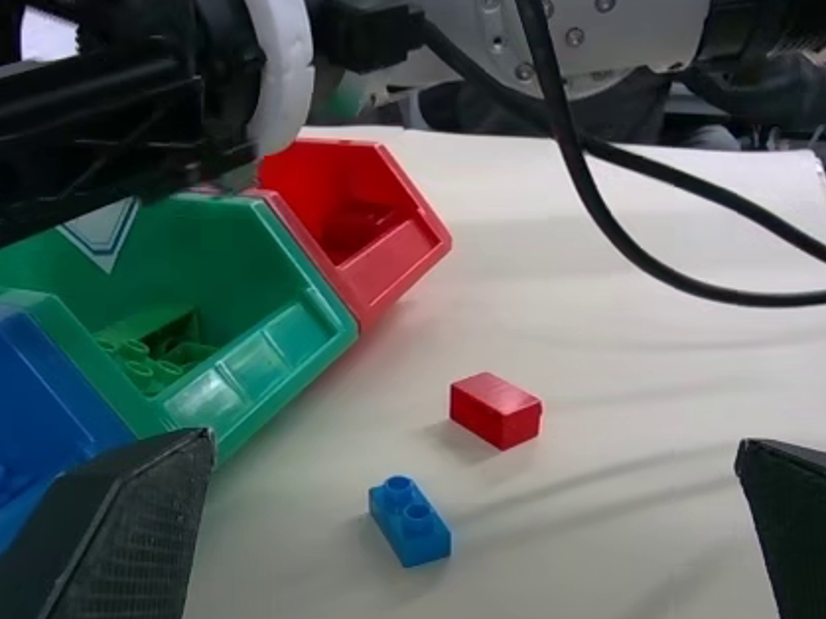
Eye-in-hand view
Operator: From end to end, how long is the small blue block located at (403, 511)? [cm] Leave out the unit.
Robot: 3.0
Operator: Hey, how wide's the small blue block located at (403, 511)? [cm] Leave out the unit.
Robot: 1.7
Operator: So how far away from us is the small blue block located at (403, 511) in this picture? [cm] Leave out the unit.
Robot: 23.9
